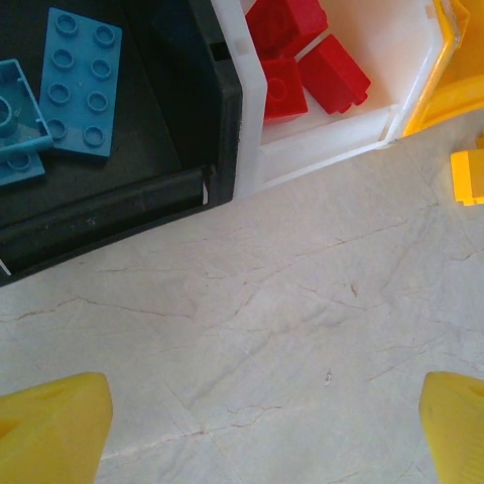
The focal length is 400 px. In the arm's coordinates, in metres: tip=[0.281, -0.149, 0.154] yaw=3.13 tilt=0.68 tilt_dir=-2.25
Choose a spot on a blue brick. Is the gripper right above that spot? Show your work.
Blue brick: pixel (83, 45)
Going straight down, the gripper lands at: (150, 323)
Gap right in the image ≈ -0.039 m
Gap up in the image ≈ 0.134 m
Image right, in the arm's axes = (cos(yaw), sin(yaw)) = (cos(3.13), sin(3.13)) = (-1.000, 0.012)
Image up, in the arm's axes = (-sin(yaw), cos(yaw)) = (-0.012, -1.000)
Move = gap right × image right + gap up × image up = -0.039 × (-1.000, 0.012) + 0.134 × (-0.012, -1.000) = (0.037, -0.134) m
Target = tip + move = (0.281, -0.149) + (0.037, -0.134) = (0.318, -0.283) m
Distance to move = √(0.037² + (-0.134)²) = 0.139 m
Lined up (within 0.02 m)? 0.139 ≥ 0.02, so no
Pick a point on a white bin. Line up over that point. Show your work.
White bin: pixel (392, 37)
Going straight down, the gripper lands at: (150, 323)
Gap right in the image ≈ 0.116 m
Gap up in the image ≈ 0.156 m
Image right, in the arm's axes = (cos(yaw), sin(yaw)) = (cos(3.13), sin(3.13)) = (-1.000, 0.012)
Image up, in the arm's axes = (-sin(yaw), cos(yaw)) = (-0.012, -1.000)
Move = gap right × image right + gap up × image up = 0.116 × (-1.000, 0.012) + 0.156 × (-0.012, -1.000) = (-0.118, -0.155) m
Target = tip + move = (0.281, -0.149) + (-0.118, -0.155) = (0.163, -0.304) m
Distance to move = √((-0.118)² + (-0.155)²) = 0.195 m
Lined up already (within 0.02 m)? 0.195 ≥ 0.02, so no
